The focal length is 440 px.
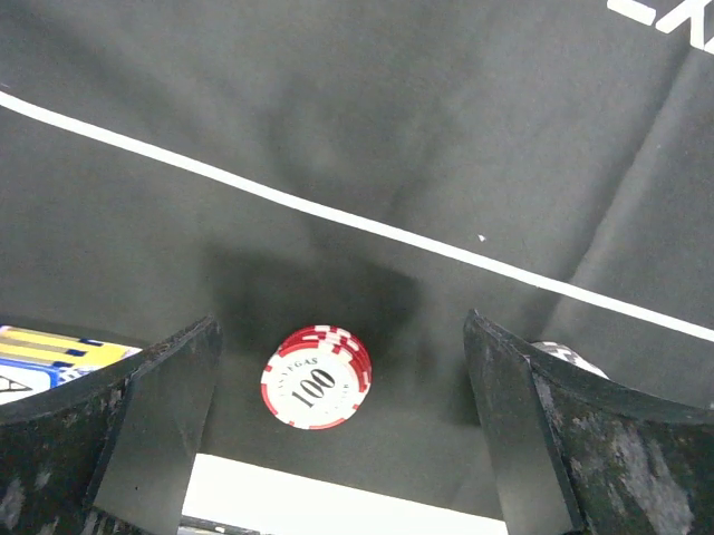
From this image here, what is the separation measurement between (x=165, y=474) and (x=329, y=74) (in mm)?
127

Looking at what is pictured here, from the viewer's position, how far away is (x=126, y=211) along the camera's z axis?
6.17 inches

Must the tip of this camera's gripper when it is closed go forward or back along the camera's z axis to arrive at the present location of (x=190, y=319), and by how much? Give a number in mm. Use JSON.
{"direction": "forward", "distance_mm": 23}

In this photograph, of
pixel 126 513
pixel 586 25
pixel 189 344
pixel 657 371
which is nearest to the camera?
pixel 126 513

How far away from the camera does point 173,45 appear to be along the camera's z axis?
140 millimetres

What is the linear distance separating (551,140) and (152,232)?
0.15 metres

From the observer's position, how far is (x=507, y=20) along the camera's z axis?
5.59 inches

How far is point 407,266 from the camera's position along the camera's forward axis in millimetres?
169

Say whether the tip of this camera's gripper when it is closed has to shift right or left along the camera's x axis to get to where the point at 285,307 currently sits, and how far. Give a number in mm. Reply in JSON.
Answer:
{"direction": "left", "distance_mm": 23}

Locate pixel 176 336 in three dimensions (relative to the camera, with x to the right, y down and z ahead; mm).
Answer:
(-53, 19, 125)

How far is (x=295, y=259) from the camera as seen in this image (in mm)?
166

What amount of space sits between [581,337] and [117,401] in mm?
172

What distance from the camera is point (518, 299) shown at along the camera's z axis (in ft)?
0.58

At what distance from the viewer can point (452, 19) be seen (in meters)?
0.14

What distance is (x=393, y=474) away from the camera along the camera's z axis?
0.20m

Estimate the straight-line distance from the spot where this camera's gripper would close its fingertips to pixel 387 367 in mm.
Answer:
44

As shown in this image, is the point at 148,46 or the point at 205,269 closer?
the point at 148,46

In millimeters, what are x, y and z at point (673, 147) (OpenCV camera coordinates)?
(115, -45, 158)

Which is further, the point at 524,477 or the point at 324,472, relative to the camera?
the point at 324,472

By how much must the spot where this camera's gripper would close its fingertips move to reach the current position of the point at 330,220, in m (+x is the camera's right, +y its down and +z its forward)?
(-0.005, -0.038, 0.012)

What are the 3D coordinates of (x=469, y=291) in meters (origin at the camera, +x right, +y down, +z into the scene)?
(0.043, 0.009, 0.174)

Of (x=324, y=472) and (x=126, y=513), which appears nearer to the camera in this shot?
(x=126, y=513)

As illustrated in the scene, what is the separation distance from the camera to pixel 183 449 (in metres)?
0.12

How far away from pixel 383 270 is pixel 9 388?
142 millimetres

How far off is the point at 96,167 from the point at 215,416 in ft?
0.36

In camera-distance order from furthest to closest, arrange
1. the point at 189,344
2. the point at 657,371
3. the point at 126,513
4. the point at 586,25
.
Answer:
the point at 657,371 → the point at 586,25 → the point at 189,344 → the point at 126,513

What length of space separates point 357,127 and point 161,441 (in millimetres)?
112
